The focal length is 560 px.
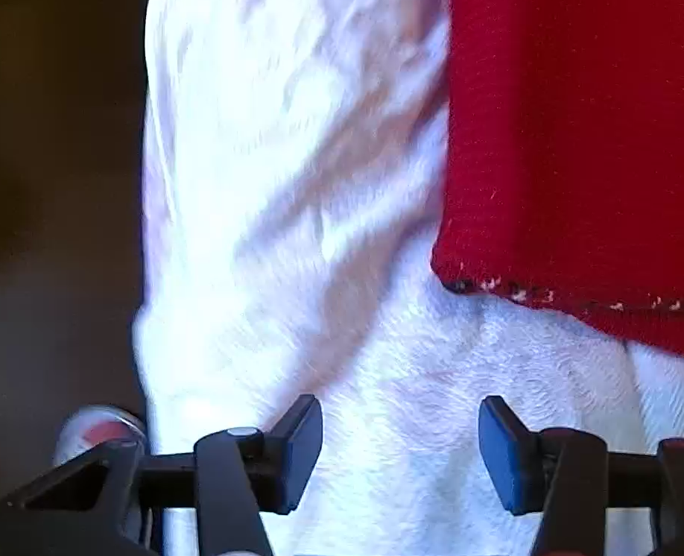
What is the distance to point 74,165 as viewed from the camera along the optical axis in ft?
2.33

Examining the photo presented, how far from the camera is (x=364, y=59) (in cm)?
23.7

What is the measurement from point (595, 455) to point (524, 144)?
0.621ft

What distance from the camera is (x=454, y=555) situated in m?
0.23

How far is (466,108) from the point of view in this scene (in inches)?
9.89

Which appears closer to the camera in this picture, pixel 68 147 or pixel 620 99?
pixel 620 99

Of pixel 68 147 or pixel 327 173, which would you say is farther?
pixel 68 147

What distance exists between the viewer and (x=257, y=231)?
0.24m

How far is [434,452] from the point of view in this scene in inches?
9.56

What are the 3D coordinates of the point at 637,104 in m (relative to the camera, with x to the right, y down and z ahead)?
(0.163, -0.098, 0.273)

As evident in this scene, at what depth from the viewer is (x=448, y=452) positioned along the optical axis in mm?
244

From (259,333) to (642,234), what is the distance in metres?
0.20

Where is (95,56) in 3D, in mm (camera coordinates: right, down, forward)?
(-368, -320, 726)

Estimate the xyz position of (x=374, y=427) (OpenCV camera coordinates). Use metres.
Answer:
(0.013, 0.065, 0.240)

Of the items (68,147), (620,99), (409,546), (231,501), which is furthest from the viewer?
(68,147)

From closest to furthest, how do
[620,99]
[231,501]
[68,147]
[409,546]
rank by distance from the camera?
[231,501] < [409,546] < [620,99] < [68,147]

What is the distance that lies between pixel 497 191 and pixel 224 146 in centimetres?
12.4

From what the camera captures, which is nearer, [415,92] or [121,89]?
[415,92]

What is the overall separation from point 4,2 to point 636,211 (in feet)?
2.93

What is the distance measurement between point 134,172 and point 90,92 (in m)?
0.14

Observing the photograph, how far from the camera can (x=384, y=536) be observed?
230 mm

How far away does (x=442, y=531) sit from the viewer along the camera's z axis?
235mm

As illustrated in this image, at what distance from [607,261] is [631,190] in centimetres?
4.5
